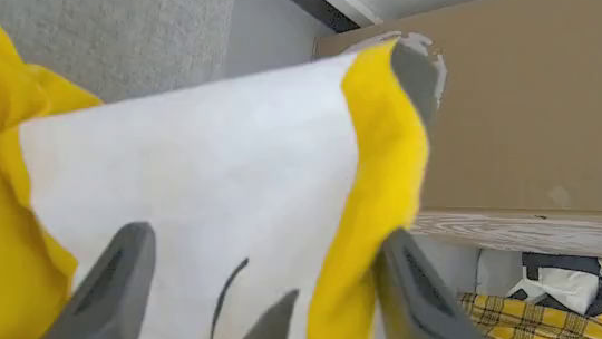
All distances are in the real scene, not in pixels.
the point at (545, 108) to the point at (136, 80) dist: 0.456 m
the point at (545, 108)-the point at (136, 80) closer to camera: the point at (136, 80)
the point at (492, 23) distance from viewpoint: 0.573 m
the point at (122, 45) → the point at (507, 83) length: 0.468 m
